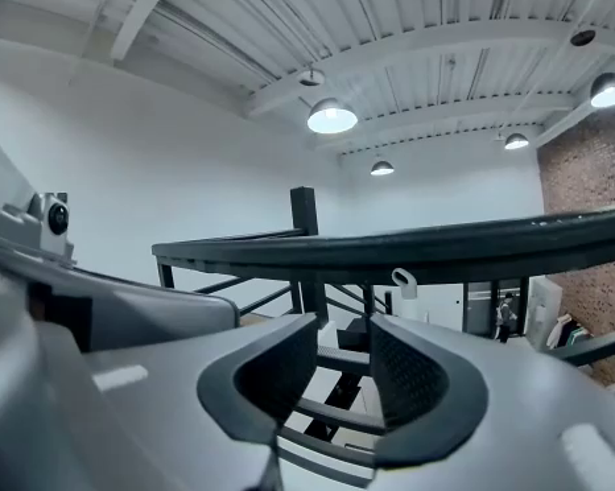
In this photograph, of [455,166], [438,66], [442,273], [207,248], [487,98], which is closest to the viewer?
[442,273]

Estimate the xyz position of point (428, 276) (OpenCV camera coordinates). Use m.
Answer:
(0.155, 0.045, 0.230)

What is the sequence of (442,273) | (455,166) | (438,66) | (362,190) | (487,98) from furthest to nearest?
(362,190)
(455,166)
(487,98)
(438,66)
(442,273)

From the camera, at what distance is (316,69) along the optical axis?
4.734 ft

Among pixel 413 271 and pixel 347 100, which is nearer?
pixel 413 271

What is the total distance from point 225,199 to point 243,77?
5.415 feet

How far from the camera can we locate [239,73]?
199.4 centimetres

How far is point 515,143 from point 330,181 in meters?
4.130

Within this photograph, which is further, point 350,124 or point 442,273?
point 350,124

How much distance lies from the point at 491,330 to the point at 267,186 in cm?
659.0

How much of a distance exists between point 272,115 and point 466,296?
6073 mm

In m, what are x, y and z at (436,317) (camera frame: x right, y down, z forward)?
(3.364, 2.057, 4.599)

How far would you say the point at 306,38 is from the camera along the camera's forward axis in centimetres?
148.0

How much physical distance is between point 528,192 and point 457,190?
1.933 meters

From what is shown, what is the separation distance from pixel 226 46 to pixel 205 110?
0.791 meters

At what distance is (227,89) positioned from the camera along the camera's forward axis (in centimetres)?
221.6

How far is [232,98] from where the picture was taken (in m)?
2.315

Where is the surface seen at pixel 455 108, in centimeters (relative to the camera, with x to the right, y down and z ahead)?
(256.9, -239.4, 239.6)

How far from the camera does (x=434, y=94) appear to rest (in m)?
2.277

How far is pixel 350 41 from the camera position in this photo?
4.855ft

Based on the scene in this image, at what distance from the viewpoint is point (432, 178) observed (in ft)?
13.686

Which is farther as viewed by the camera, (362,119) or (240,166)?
(362,119)

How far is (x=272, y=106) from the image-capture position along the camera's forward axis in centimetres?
237.9
